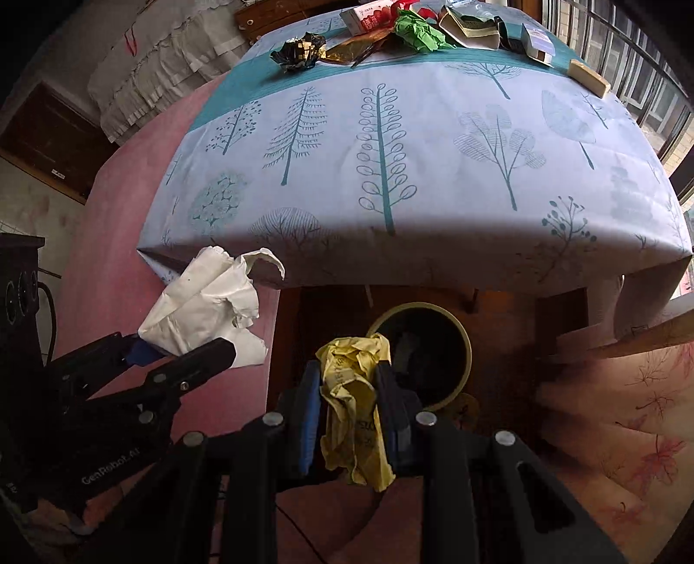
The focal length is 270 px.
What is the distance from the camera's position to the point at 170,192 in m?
0.273

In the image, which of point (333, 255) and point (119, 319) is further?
point (119, 319)

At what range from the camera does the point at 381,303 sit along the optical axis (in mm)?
834

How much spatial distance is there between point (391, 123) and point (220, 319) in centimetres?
19.9

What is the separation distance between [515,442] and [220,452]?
0.298ft

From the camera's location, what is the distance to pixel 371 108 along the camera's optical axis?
0.201 metres

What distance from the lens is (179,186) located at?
0.879 feet

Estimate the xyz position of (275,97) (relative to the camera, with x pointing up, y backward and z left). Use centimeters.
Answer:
(25.5, -25.6, 9.1)

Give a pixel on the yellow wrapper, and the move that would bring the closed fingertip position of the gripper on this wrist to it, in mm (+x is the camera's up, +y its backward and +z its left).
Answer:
(354, 403), offset (-9, 21, -2)

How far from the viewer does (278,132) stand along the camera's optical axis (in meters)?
0.230

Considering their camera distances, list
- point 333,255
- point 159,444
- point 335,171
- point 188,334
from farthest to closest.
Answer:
point 333,255
point 335,171
point 188,334
point 159,444

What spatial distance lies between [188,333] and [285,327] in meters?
0.582

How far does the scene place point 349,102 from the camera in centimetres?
21.1

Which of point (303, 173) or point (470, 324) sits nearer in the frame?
point (303, 173)

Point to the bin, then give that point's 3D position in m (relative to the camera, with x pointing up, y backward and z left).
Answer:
[464,347], at (-0.102, -0.510, -0.244)

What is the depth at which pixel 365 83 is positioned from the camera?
0.706ft

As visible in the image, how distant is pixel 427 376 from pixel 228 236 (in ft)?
1.934

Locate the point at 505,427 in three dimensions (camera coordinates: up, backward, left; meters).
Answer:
(-0.392, -0.629, -0.479)

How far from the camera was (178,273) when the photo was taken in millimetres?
337
